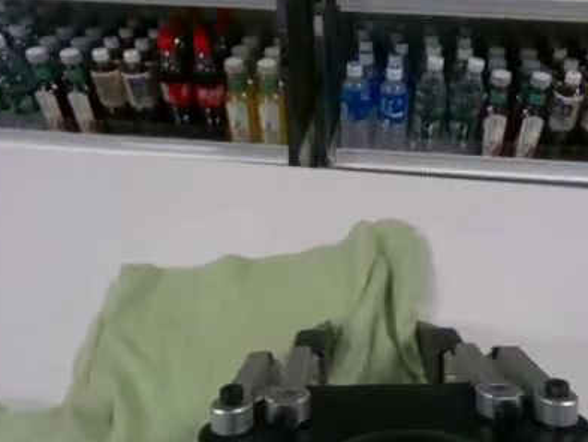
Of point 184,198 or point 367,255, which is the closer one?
point 367,255

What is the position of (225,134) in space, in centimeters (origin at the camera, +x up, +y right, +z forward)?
(19.7, -15.2, 117.2)

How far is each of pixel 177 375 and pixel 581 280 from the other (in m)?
0.211

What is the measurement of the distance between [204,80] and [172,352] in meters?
0.936

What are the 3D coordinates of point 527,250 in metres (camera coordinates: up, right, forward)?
(-0.017, 0.135, 0.271)

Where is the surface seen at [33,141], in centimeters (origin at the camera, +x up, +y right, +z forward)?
(17.8, -58.0, 121.5)

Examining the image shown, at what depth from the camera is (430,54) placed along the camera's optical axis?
3.328 feet

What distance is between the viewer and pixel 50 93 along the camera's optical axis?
1.191 m

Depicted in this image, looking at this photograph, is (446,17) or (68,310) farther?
(446,17)

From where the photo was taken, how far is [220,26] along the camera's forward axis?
115.6cm

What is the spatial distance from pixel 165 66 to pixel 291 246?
0.916 metres

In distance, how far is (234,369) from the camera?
0.228m

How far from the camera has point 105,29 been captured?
1.259 m

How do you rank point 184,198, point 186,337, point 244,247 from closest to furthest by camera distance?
point 186,337 → point 244,247 → point 184,198

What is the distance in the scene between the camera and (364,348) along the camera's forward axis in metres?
0.229

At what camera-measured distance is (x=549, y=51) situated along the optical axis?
1040 mm

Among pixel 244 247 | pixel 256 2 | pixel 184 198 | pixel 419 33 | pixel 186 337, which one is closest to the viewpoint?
pixel 186 337

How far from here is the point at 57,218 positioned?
322mm

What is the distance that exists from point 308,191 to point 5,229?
180 millimetres

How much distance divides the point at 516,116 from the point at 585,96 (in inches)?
5.57

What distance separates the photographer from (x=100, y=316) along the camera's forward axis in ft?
0.844

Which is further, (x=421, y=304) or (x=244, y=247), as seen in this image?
(x=244, y=247)

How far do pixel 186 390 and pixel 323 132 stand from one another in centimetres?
86.8
